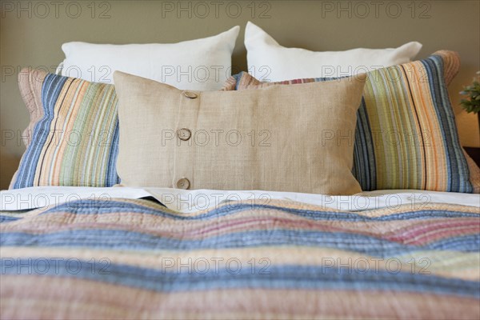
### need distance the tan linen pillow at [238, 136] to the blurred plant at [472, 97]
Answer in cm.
92.6 centimetres

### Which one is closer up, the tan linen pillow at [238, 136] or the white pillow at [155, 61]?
the tan linen pillow

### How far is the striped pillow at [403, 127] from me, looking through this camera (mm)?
1940 millimetres

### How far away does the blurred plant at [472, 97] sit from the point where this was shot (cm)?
223.8 centimetres

